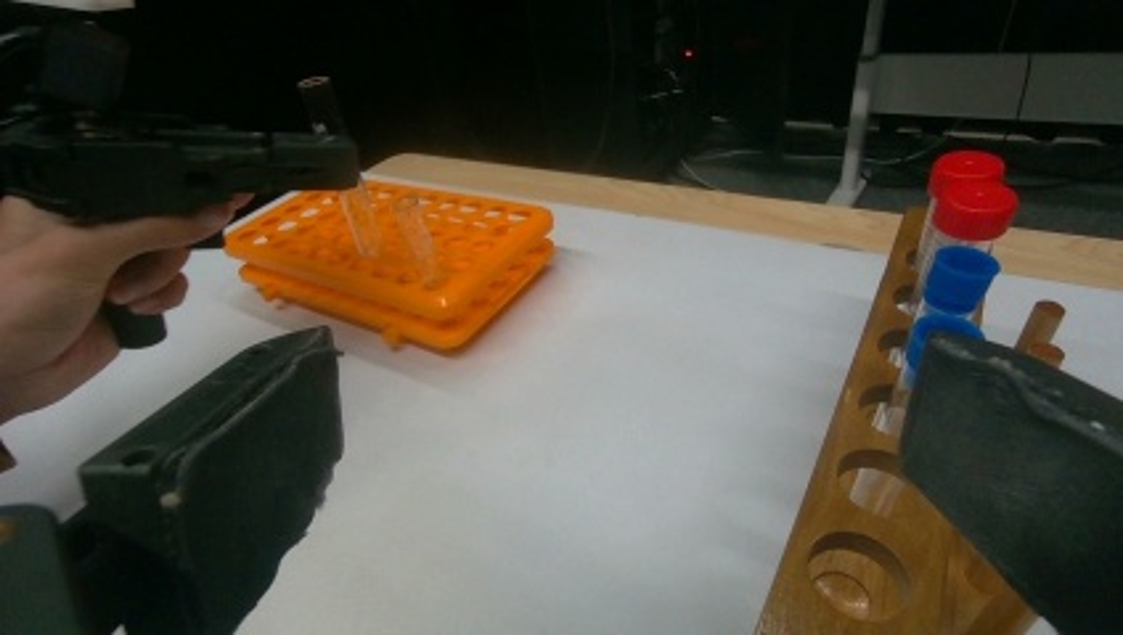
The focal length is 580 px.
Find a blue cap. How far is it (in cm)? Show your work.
Position in the image: (965, 268)
Edges: (950, 311), (971, 248)
Span in the image = sqrt((971 - 950)^2 + (311 - 248)^2) = 66 px
Physical span ≈ 2.0 cm
Distance = focal length * physical span / span in the image = 580 * 2.0 / 66 = 17.6 cm
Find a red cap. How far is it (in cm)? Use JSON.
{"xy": [976, 205], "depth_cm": 17.7}
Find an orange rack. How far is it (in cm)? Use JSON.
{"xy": [305, 268], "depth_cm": 39.3}
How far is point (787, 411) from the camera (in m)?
0.290
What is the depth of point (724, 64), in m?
1.933
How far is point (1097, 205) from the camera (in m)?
1.453
